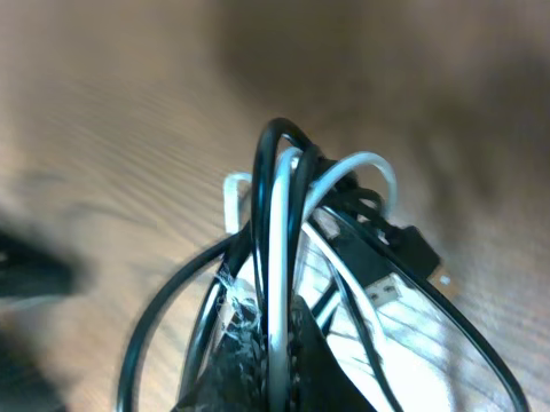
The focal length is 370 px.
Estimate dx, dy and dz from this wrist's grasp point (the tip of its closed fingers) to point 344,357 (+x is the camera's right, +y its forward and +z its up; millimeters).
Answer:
(37, 86, -39)

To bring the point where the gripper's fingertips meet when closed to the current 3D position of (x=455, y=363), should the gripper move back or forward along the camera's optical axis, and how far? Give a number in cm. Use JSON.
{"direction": "forward", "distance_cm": 6.1}

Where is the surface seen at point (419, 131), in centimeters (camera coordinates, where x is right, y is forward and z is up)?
(6.1, 15.9, 3.2)

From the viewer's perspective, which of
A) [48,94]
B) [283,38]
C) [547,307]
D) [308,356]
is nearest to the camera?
[308,356]

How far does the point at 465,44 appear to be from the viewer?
0.149 meters

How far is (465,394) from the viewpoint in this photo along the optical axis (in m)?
0.155

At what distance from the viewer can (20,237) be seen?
325 millimetres

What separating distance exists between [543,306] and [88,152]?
0.281 m

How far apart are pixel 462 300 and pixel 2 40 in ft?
1.353

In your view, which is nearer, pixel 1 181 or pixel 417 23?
pixel 417 23

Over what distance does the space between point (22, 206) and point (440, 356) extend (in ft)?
1.120

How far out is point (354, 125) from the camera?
172 mm

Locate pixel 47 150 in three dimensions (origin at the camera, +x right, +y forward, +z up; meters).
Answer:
(-0.186, 0.297, 0.046)

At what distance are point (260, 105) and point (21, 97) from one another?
0.247 meters

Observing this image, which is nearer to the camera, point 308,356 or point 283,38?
point 308,356

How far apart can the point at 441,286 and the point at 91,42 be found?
27.5cm

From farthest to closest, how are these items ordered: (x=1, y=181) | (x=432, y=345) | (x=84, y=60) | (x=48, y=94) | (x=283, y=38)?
1. (x=1, y=181)
2. (x=48, y=94)
3. (x=84, y=60)
4. (x=283, y=38)
5. (x=432, y=345)

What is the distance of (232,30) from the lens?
7.98 inches

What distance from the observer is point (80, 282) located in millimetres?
283

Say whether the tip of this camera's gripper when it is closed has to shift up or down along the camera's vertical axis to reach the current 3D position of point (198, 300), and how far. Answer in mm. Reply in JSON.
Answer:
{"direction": "down", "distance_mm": 23}

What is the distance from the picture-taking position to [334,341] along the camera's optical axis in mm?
183

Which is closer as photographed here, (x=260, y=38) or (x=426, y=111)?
(x=426, y=111)

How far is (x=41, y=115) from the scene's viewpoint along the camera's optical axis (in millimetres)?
299

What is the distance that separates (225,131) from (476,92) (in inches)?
4.84

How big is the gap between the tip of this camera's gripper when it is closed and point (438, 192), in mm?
102

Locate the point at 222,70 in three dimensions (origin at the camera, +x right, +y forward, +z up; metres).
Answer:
(-0.029, 0.207, 0.076)

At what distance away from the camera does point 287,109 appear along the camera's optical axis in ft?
0.619
